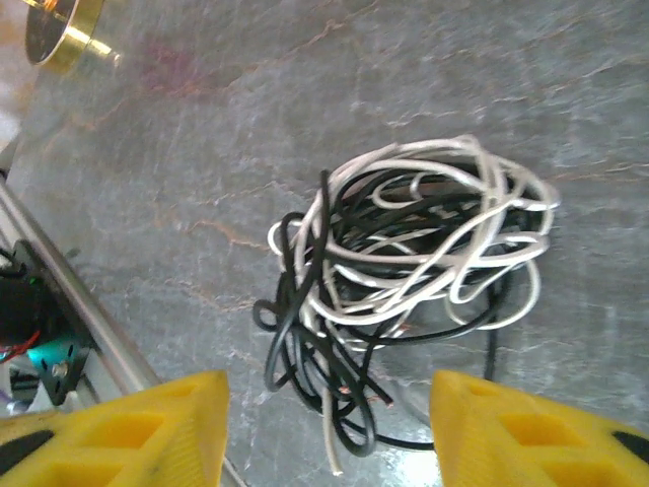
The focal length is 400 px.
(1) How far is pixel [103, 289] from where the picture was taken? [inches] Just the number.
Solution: 12.6
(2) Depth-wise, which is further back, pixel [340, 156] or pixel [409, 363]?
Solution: pixel [340, 156]
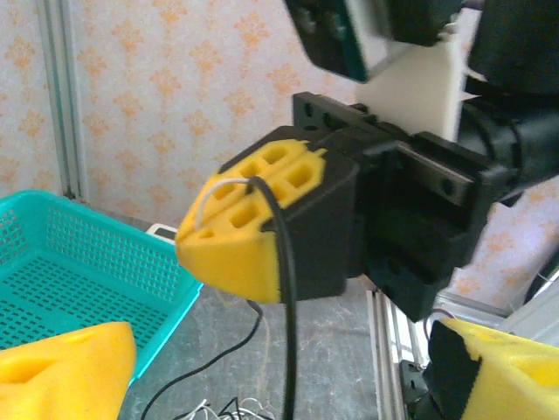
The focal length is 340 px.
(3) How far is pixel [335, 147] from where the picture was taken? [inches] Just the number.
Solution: 4.9
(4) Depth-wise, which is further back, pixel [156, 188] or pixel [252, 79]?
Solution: pixel [156, 188]
